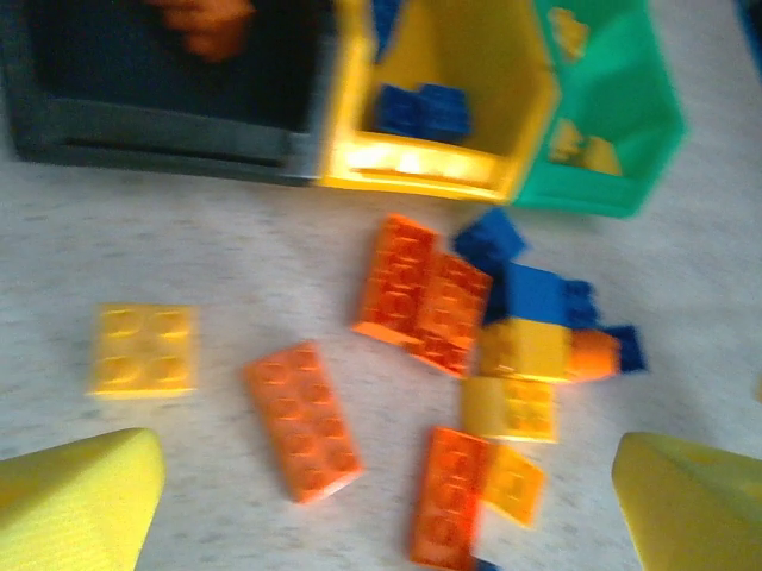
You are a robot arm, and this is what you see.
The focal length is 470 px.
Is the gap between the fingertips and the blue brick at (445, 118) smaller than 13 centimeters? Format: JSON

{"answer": false}

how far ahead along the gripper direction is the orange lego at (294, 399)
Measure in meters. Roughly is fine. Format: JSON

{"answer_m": 0.09}

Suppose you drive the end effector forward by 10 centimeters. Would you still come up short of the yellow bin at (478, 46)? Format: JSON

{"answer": true}

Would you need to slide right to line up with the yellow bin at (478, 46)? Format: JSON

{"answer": true}

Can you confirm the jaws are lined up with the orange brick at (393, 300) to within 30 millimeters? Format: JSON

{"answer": false}

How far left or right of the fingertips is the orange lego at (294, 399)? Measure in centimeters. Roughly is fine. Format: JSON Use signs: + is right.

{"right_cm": -4}

